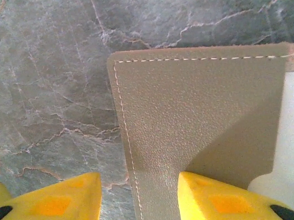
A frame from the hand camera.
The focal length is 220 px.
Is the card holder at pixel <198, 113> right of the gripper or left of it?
right
